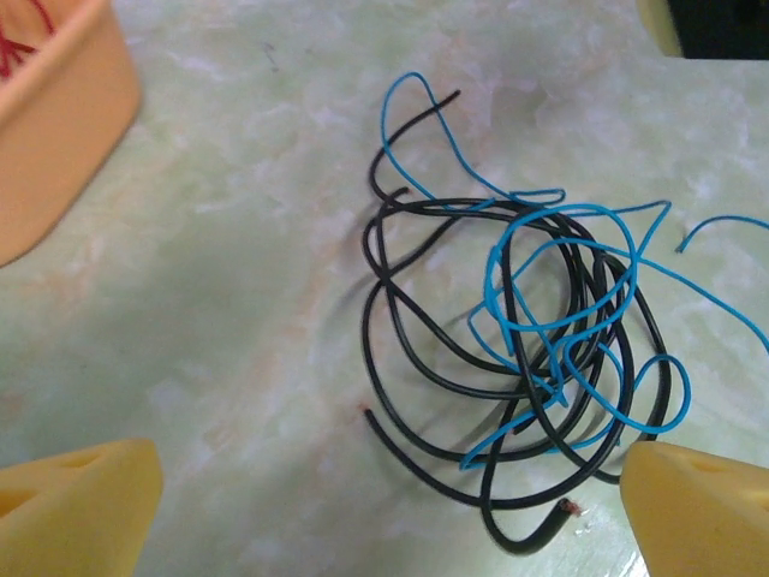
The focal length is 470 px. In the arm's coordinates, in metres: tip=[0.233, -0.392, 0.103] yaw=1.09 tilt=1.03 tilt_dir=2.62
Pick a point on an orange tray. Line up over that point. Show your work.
Orange tray: pixel (70, 101)
Going straight down, the gripper lands at: (372, 487)
Gap right in the image ≈ -0.125 m
Gap up in the image ≈ 0.130 m
Image right, in the arm's axes = (cos(yaw), sin(yaw)) = (cos(1.09), sin(1.09)) = (0.462, 0.887)
Image up, in the arm's axes = (-sin(yaw), cos(yaw)) = (-0.887, 0.462)
Move = gap right * image right + gap up * image up = -0.125 * (0.462, 0.887) + 0.130 * (-0.887, 0.462) = (-0.173, -0.051) m
Target = tip + move = (0.233, -0.392) + (-0.173, -0.051) = (0.060, -0.443) m
Length of the move = sqrt((-0.173)^2 + (-0.051)^2) = 0.180 m
Already lined up (within 0.02 m)? 0.180 >= 0.02, so no
